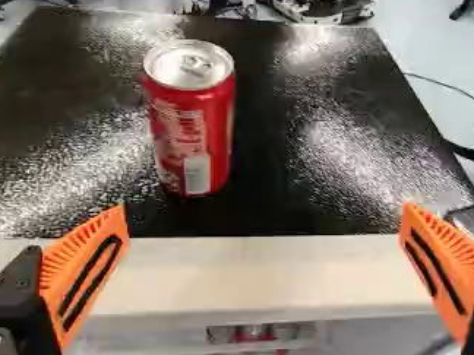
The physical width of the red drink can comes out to 6 cm.
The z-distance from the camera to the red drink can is 21 cm.
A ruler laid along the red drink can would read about 11 cm.
